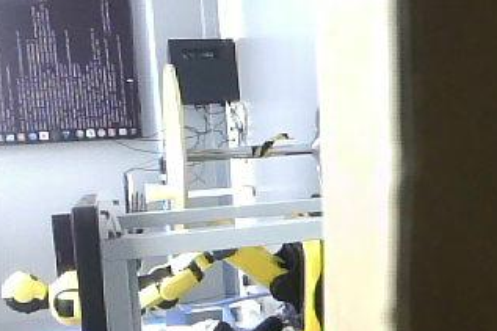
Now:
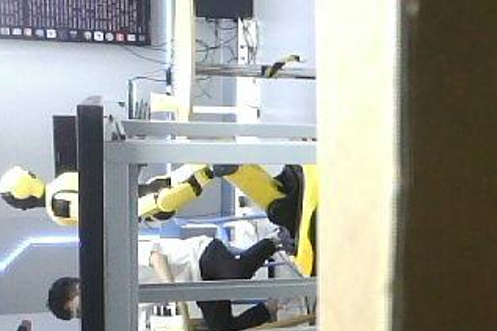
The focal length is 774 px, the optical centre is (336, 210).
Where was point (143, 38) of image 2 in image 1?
[134, 131]
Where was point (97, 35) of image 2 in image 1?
[89, 132]
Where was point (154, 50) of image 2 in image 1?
[146, 141]
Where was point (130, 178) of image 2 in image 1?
[130, 273]
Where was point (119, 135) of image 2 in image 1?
[116, 232]
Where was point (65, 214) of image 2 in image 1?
[68, 313]
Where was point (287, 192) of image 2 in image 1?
[289, 267]
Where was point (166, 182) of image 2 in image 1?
[167, 271]
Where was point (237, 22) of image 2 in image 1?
[225, 106]
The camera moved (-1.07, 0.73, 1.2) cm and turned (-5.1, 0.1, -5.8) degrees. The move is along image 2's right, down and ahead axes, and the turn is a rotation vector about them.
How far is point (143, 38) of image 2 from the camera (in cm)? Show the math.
Same point in image 1: (134, 131)
Lens distortion: small
With the camera's turn undone = (134, 131) rotated by (5.1, -0.1, 5.8) degrees = (142, 40)
Shift in y = 40 − 38 = 2 px, too small to triangulate
Depth ≈ 434.9 cm
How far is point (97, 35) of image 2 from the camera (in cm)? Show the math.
Same point in image 1: (89, 132)
Lens distortion: small
With the camera's turn undone = (89, 132) rotated by (5.1, -0.1, 5.8) degrees = (97, 36)
Shift in y = 36 − 35 = 1 px, too small to triangulate
Depth ≈ 428.8 cm
